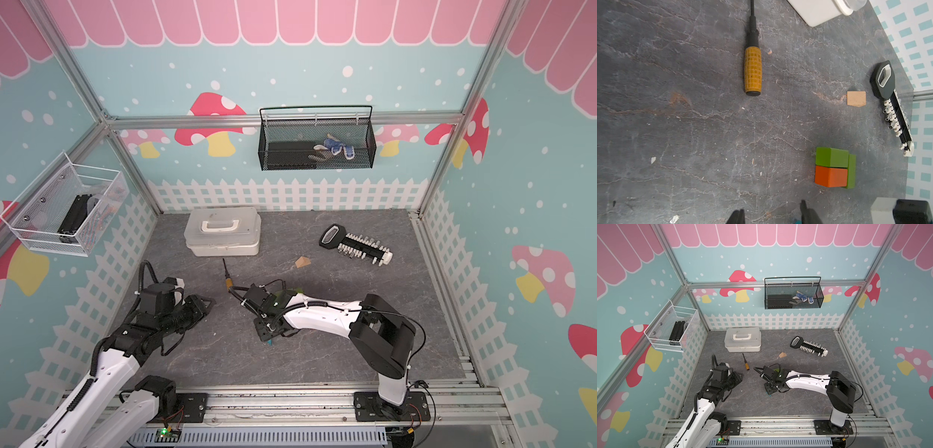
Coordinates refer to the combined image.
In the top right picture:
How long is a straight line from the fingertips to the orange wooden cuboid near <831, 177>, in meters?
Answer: Right now, the orange wooden cuboid near <831, 177> is 0.224 m from the gripper tips.
